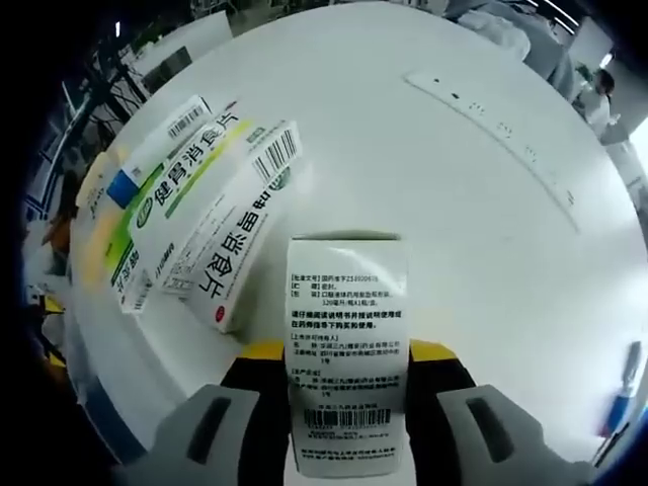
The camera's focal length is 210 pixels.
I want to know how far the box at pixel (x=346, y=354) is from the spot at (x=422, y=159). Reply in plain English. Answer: roughly 158 mm
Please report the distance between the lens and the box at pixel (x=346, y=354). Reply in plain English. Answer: 79 mm.
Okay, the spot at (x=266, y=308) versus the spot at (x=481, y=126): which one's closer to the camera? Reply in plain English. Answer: the spot at (x=266, y=308)
